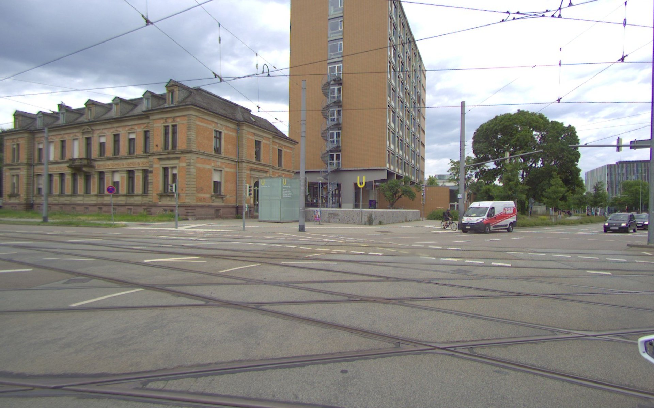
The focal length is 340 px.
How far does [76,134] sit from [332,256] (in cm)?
4548

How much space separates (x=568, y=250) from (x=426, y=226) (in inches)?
646

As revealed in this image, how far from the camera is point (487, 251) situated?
1124 centimetres

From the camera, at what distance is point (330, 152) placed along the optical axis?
200 feet

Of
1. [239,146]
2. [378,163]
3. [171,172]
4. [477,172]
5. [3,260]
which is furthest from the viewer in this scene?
[477,172]

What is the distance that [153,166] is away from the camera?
114 feet

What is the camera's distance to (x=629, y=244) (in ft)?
45.9

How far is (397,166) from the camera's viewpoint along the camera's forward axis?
209 ft

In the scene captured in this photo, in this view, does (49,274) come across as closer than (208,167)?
Yes

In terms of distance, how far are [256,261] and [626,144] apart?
25167 mm

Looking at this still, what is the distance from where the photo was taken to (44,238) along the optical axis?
44.8 feet

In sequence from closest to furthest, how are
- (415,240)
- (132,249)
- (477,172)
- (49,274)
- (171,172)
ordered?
(49,274) → (132,249) → (415,240) → (171,172) → (477,172)

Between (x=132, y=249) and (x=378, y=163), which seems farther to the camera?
(x=378, y=163)

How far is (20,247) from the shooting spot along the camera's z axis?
11061 millimetres

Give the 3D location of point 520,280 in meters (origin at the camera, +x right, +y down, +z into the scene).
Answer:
(3.96, 1.47, 6.94)

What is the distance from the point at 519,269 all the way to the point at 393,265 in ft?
10.0

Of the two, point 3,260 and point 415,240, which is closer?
point 3,260

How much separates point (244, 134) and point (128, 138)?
12.9m

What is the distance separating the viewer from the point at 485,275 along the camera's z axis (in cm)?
737

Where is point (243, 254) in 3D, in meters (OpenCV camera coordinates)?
(-2.58, 1.39, 10.07)

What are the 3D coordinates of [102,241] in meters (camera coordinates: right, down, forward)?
(-8.77, 1.31, 12.94)

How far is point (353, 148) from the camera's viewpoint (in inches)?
2177

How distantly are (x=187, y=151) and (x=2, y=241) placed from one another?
21.1 m
